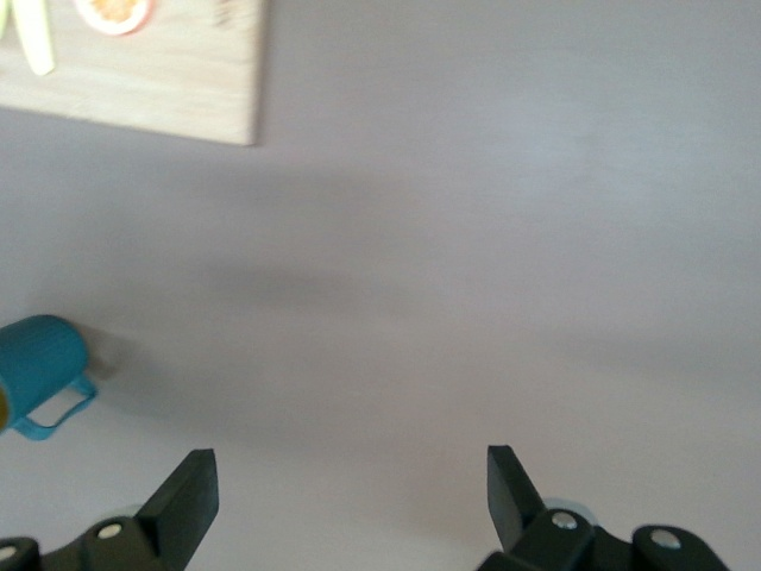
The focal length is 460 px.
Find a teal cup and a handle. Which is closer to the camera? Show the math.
Teal cup: pixel (43, 351), depth ≈ 40.0 cm
Handle: pixel (83, 386), depth ≈ 44.4 cm
Comparison: 40.0 < 44.4
Closer: teal cup
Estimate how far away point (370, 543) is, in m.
0.49
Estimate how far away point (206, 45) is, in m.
0.36
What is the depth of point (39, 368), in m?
0.39
